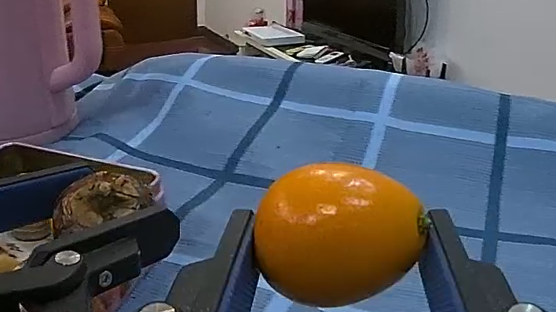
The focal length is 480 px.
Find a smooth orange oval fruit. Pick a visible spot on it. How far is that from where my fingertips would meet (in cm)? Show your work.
Where the fingertips would meet: pixel (341, 231), depth ≈ 12.9 cm
Smooth orange oval fruit: pixel (337, 232), depth ≈ 10.0 cm
Ahead = object depth − fingertip depth = 10.0 − 12.9 = -2.9 cm
Right of the fingertips ≈ -0.1 cm
Down from the fingertips ≈ -0.8 cm
Straight-line distance = √(ahead² + right² + down²) = √((-2.9)² + (-0.1)² + (-0.8)²) = 3.0 cm
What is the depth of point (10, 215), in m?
0.140
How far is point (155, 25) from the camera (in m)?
4.320
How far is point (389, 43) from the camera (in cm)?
193.3
